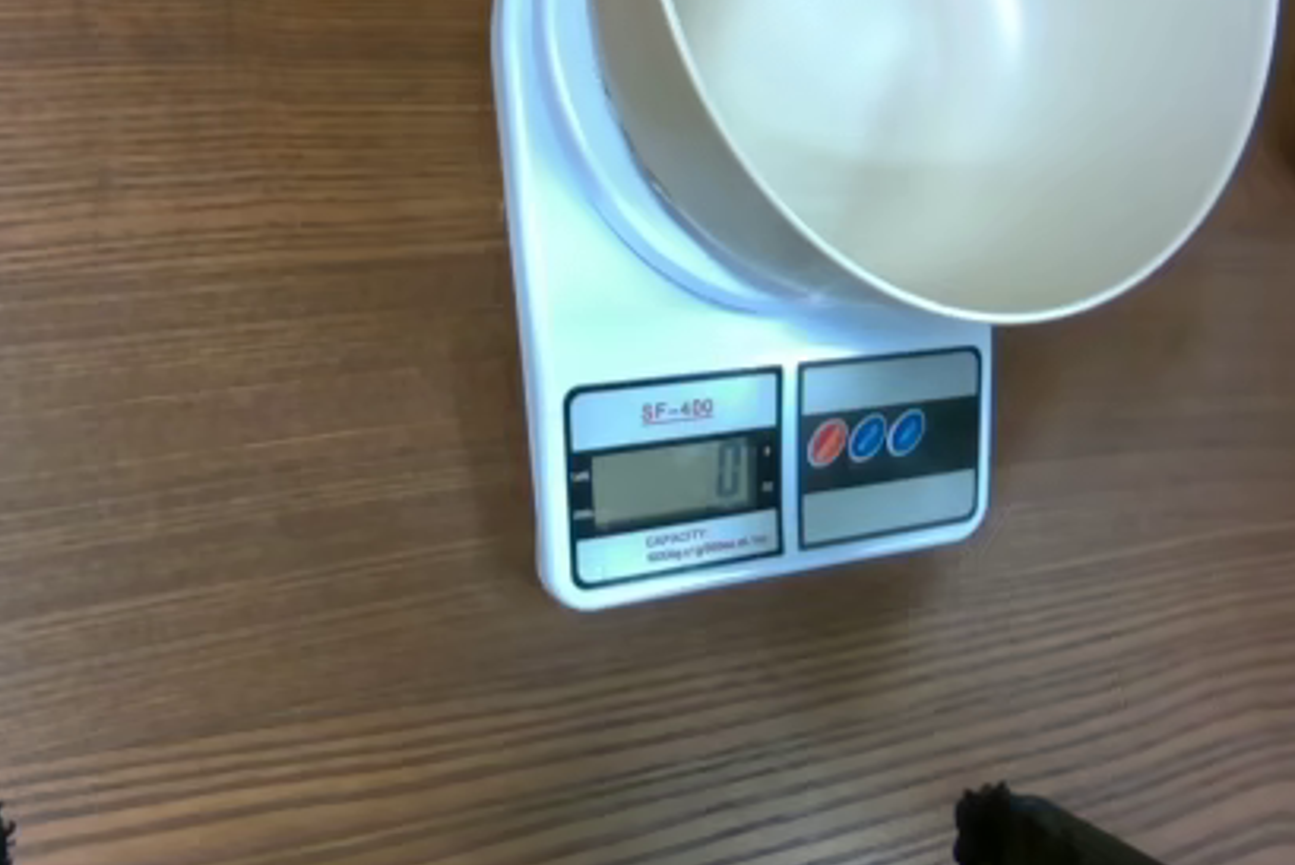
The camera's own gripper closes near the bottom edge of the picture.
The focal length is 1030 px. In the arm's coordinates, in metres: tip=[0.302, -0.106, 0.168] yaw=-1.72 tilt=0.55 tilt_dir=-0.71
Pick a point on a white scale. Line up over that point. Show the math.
White scale: pixel (761, 419)
Where the gripper would land: (286, 598)
Error right in the picture ≈ 0.129 m
Error up in the picture ≈ 0.050 m
Picture right, in the arm's axes = (cos(yaw), sin(yaw)) = (cos(-1.72), sin(-1.72)) = (-0.149, -0.989)
Picture up, in the arm's axes = (-sin(yaw), cos(yaw)) = (0.989, -0.149)
Move = error right · picture right + error up · picture up = 0.129 · (-0.149, -0.989) + 0.050 · (0.989, -0.149) = (0.030, -0.135) m
Target = tip + move = (0.302, -0.106) + (0.030, -0.135) = (0.332, -0.241) m
Distance to move = √(0.030² + (-0.135)²) = 0.138 m
Lined up already (within 0.02 m)? 0.138 ≥ 0.02, so no
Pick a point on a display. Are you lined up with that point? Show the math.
Display: pixel (663, 483)
Where the gripper would land: (286, 598)
Error right in the picture ≈ 0.099 m
Error up in the picture ≈ 0.031 m
Picture right, in the arm's axes = (cos(yaw), sin(yaw)) = (cos(-1.72), sin(-1.72)) = (-0.149, -0.989)
Picture up, in the arm's axes = (-sin(yaw), cos(yaw)) = (0.989, -0.149)
Move = error right · picture right + error up · picture up = 0.099 · (-0.149, -0.989) + 0.031 · (0.989, -0.149) = (0.016, -0.103) m
Target = tip + move = (0.302, -0.106) + (0.016, -0.103) = (0.318, -0.209) m
Distance to move = √(0.016² + (-0.103)²) = 0.104 m
Lined up (within 0.02 m)? 0.104 ≥ 0.02, so no
